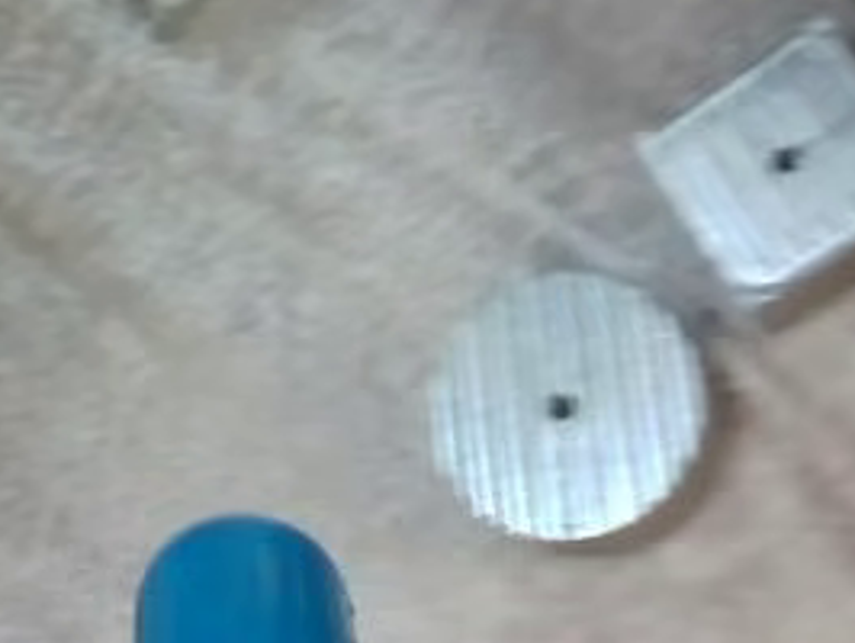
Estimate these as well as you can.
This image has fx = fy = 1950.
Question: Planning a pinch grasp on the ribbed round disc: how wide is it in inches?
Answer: 1.9

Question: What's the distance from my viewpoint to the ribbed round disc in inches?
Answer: 14.0

